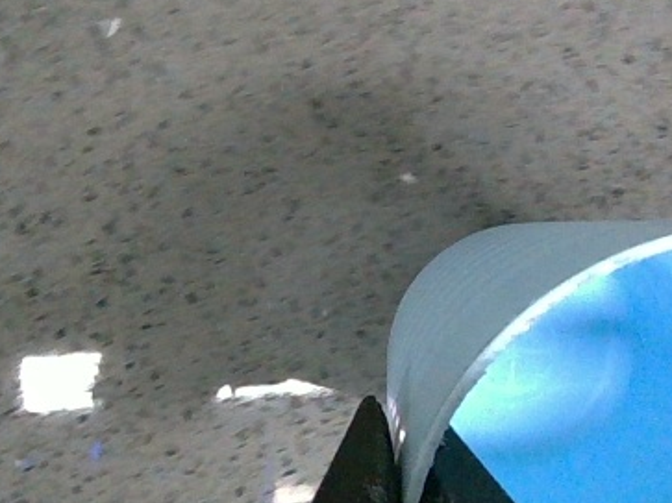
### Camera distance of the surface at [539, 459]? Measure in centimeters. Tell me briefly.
The range from the camera to the surface at [539, 459] is 16.4 cm.

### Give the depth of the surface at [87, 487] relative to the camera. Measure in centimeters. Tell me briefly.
The surface at [87, 487] is at a depth of 17.2 cm.

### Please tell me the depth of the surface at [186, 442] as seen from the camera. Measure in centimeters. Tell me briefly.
Measured from the camera, the surface at [186, 442] is 17.6 cm away.

